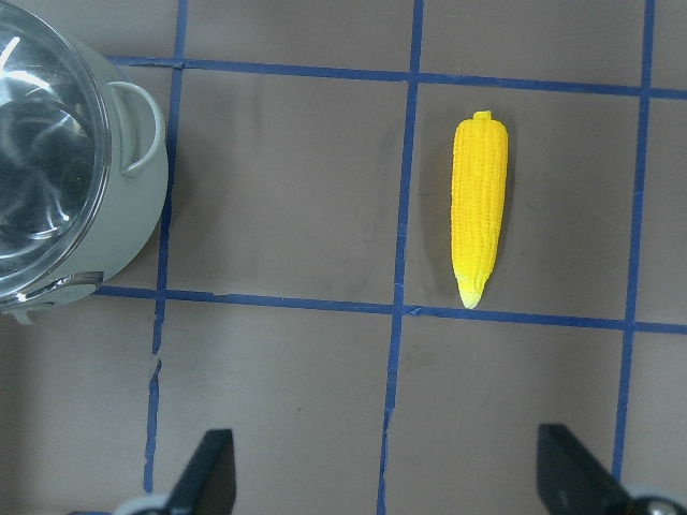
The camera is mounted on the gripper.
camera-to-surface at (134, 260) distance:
519 mm
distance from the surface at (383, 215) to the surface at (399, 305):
95 mm
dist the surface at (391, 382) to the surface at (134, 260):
296 mm
